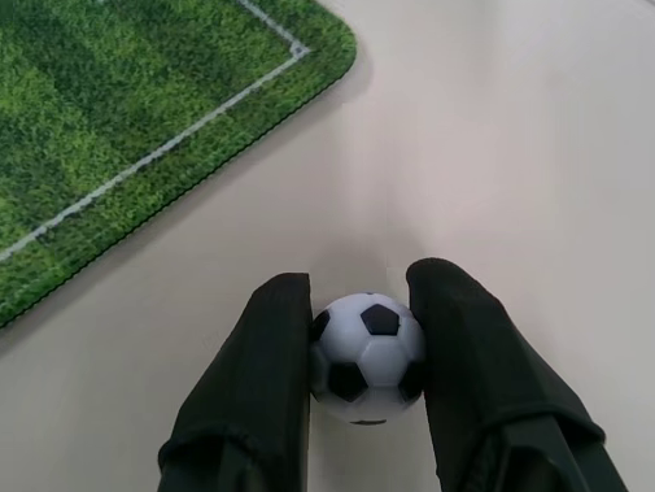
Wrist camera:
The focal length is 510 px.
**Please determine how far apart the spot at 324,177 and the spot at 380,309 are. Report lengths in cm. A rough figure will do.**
5cm

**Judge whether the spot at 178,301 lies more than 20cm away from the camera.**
nope

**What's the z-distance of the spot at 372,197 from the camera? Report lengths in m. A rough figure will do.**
0.13m

